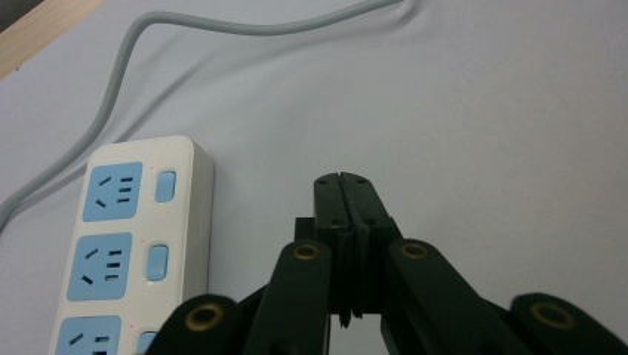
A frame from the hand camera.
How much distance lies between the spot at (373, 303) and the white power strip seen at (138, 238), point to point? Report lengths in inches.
5.7 inches.
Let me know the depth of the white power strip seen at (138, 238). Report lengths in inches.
6.8 inches.
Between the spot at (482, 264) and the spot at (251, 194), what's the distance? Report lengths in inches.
5.4 inches.
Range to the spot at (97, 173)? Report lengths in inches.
7.5 inches.
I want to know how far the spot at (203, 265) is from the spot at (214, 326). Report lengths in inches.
5.5 inches.
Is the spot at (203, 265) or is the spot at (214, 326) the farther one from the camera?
The spot at (203, 265).
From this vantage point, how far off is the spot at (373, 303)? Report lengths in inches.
3.1 inches.
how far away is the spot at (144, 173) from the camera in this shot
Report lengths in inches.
7.3 inches.
